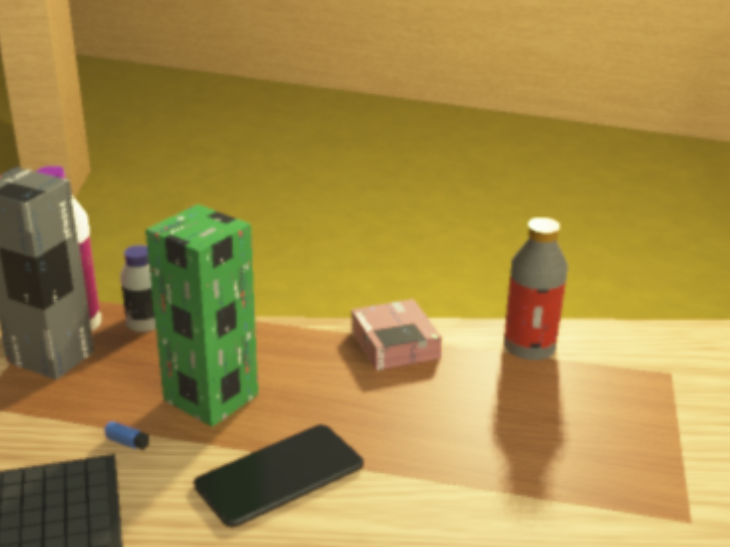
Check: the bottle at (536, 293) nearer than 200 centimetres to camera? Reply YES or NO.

YES

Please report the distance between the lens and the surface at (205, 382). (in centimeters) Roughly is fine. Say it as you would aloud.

ninety-two centimetres

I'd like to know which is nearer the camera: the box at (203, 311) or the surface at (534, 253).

the box at (203, 311)

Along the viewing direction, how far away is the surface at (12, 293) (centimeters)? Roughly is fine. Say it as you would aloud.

ninety-seven centimetres

